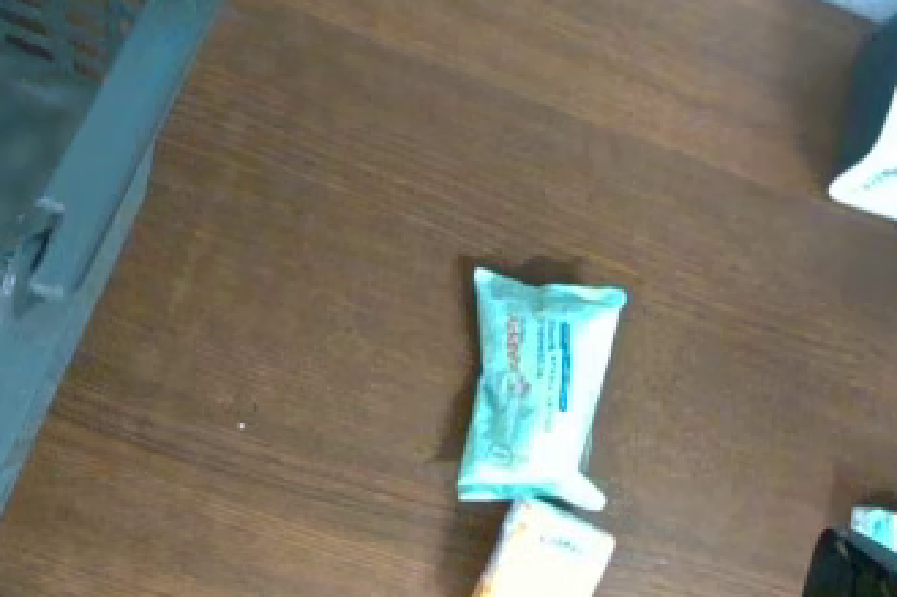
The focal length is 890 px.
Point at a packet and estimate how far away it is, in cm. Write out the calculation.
Pixel: (549, 325)
Opposite edges: (534, 495), (550, 285)
Apparent size = √((550 - 534)² + (495 - 285)²) = 211 px
Real size ≈ 11.6 cm
Depth = focal length × real size / apparent size = 890 × 11.6 / 211 = 48.9 cm
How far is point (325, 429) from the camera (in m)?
0.482
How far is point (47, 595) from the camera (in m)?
0.440
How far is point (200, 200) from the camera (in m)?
0.497
